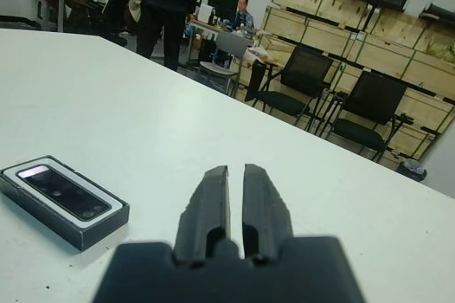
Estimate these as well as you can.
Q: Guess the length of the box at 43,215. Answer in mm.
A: 110 mm
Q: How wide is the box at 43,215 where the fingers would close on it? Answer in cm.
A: 5.5 cm
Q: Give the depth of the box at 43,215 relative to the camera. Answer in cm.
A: 21.0 cm
